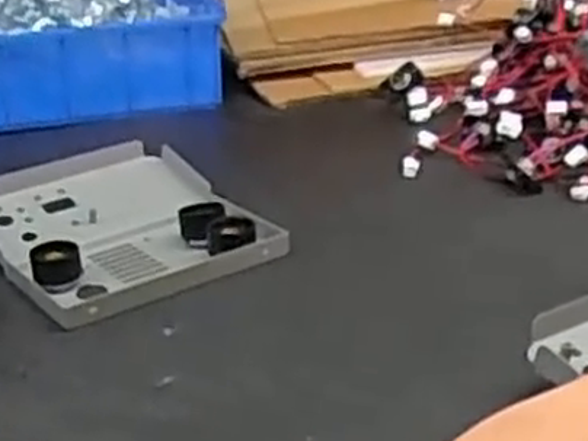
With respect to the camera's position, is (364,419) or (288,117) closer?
(364,419)

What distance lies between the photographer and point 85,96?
0.926 metres

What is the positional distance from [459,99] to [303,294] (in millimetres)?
343

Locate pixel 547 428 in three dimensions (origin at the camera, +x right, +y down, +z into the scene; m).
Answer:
(0.066, 0.054, 0.267)

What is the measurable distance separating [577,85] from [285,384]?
1.358ft

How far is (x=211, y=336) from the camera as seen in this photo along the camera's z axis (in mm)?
546

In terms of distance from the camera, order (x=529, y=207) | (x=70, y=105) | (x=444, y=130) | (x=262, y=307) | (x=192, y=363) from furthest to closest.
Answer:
(x=70, y=105), (x=444, y=130), (x=529, y=207), (x=262, y=307), (x=192, y=363)

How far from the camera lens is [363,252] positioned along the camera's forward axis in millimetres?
649

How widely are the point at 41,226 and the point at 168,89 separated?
0.299 m

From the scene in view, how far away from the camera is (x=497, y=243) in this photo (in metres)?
0.650

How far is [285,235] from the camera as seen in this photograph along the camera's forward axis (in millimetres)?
638

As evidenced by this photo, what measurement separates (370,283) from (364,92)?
368 mm

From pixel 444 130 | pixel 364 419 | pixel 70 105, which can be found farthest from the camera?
pixel 70 105

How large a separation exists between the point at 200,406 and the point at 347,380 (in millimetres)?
76

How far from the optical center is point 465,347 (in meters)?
0.517

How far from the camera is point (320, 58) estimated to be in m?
0.991

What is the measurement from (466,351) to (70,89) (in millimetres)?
534

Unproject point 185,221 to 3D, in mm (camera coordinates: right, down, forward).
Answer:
(-70, 1, 655)

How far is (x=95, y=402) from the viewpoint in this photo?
48.7 cm

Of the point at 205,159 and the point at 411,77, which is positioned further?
the point at 411,77

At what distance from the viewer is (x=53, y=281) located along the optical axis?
598mm

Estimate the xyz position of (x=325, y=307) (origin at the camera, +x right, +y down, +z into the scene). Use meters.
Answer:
(0.018, 0.050, 0.578)

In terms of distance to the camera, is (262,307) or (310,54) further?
(310,54)
